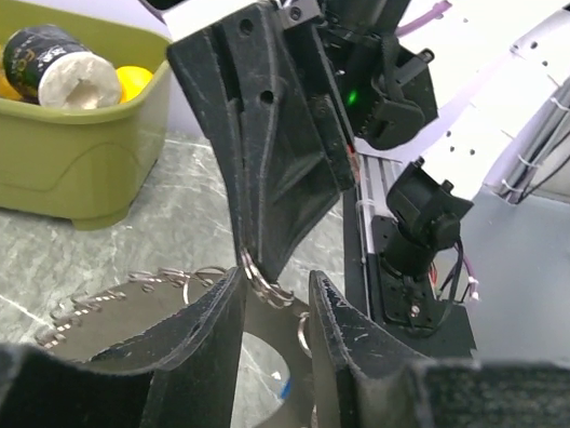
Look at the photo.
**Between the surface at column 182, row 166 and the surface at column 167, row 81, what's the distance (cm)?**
Looks like 14.5 cm.

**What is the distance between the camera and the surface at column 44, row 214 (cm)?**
I'd say 49.2 cm.

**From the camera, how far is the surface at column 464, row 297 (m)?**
It's about 0.546 m away.

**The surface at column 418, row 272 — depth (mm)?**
537 mm from the camera.

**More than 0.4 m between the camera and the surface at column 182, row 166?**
Yes

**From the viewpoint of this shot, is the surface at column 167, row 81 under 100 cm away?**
Yes

